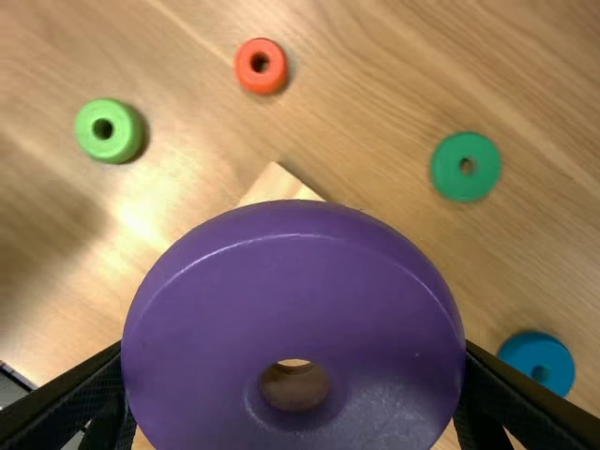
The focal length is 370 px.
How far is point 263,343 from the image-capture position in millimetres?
72

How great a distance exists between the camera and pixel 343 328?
0.233 feet

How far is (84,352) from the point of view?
1.094ft

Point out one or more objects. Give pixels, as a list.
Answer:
- dark green ring [445, 170]
- dark blue ring [520, 354]

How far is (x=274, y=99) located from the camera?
0.31 meters

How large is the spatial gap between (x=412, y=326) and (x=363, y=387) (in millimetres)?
17

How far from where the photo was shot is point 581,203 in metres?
0.32

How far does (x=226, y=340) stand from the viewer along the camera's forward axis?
2.80 inches

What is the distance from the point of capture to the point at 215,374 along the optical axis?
74 mm

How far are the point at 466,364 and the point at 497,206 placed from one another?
286 millimetres

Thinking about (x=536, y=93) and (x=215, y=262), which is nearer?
(x=215, y=262)

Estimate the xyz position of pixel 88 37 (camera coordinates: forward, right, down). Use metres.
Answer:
(0.307, -0.175, -0.161)

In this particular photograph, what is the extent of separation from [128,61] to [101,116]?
0.06 m

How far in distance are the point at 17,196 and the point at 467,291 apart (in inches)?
16.25

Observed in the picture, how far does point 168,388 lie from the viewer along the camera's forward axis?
2.96 inches

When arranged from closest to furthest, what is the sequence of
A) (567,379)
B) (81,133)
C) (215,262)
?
1. (215,262)
2. (81,133)
3. (567,379)

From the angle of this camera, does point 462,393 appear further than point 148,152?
No

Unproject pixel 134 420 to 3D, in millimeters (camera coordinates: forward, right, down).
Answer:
(80, -36, 43)
